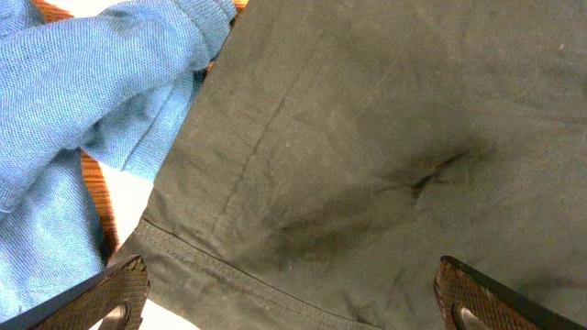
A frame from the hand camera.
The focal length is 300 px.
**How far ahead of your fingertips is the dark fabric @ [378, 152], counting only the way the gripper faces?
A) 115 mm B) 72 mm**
A)

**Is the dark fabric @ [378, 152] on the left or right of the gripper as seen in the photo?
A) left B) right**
B)

